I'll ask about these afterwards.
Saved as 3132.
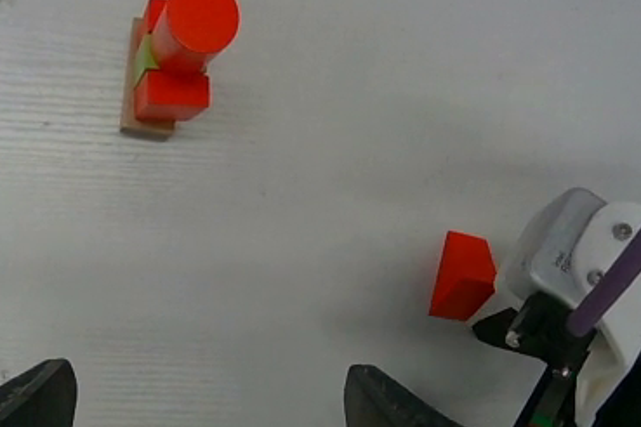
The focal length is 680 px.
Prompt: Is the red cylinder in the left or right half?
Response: left

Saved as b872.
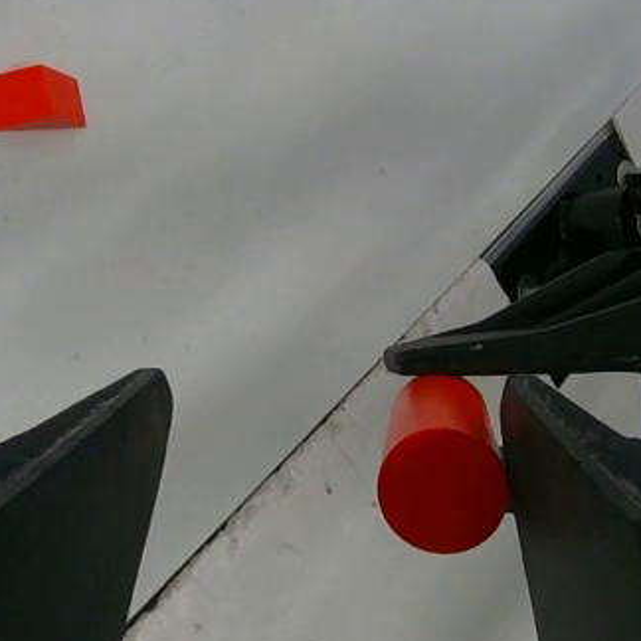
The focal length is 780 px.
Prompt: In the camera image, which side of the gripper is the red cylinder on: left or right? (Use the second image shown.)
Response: right

